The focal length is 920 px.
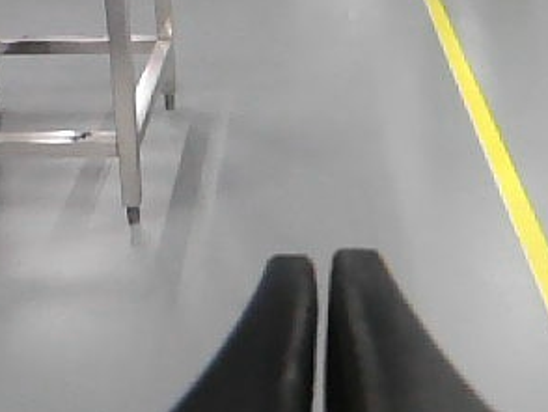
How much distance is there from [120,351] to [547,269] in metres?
0.805

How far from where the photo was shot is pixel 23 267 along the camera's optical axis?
181.8cm

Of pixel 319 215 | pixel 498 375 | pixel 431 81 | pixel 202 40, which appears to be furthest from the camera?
pixel 202 40

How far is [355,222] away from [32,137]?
680 mm

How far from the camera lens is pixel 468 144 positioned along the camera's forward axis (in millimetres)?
2237

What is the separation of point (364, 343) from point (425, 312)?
5.275 ft

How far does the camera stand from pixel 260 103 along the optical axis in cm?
244.6

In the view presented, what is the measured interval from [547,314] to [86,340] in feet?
2.630

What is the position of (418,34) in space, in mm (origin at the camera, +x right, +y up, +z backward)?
(464, 546, -2902)

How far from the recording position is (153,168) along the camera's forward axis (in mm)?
2150

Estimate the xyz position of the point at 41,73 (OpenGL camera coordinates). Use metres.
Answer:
(-0.651, 0.373, -2.623)

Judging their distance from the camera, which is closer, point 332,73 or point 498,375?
point 498,375

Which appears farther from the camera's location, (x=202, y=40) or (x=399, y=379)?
(x=202, y=40)

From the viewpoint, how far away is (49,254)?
1855mm

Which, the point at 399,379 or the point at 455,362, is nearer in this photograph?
the point at 399,379

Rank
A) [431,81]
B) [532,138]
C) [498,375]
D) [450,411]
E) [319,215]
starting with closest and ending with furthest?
[450,411] < [498,375] < [319,215] < [532,138] < [431,81]

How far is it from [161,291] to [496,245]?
664 millimetres

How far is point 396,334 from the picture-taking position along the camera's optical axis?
9.6 centimetres

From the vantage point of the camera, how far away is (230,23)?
117.94 inches

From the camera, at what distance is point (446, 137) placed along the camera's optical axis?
2.269 m

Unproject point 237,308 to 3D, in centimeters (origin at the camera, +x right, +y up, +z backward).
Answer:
(-6.3, -18.0, -169.4)

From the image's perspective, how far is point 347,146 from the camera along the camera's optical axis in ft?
7.330

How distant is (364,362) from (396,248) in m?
1.773
